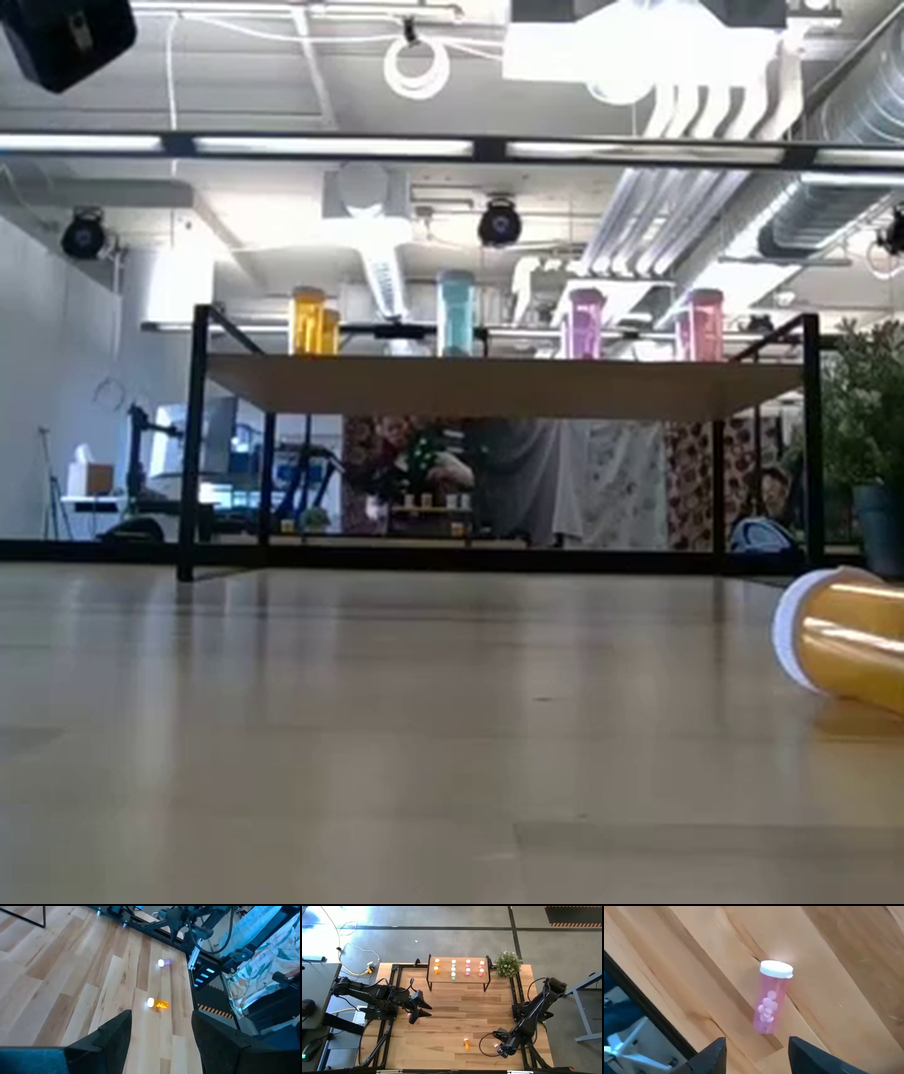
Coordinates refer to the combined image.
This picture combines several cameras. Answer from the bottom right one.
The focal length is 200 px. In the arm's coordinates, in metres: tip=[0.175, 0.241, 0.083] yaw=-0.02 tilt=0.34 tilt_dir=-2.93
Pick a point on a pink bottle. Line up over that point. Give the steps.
Pink bottle: pixel (770, 1004)
Where the gripper would land: (785, 991)
Offset right in the picture ≈ -0.013 m
Offset up in the picture ≈ -0.012 m
Picture right, in the arm's axes = (cos(yaw), sin(yaw)) = (cos(-0.02), sin(-0.02)) = (1.000, -0.020)
Picture up, in the arm's axes = (-sin(yaw), cos(yaw)) = (0.020, 1.000)
Move = offset right × picture right + offset up × picture up = -0.013 × (1.000, -0.020) + (-0.012) × (0.020, 1.000) = (-0.013, -0.012) m
Target = tip + move = (0.175, 0.241) + (-0.013, -0.012) = (0.162, 0.229) m
Distance to move = √((-0.013)² + (-0.012)²) = 0.018 m
Lined up before the move (within 0.02 m)? 0.018 < 0.02, so yes
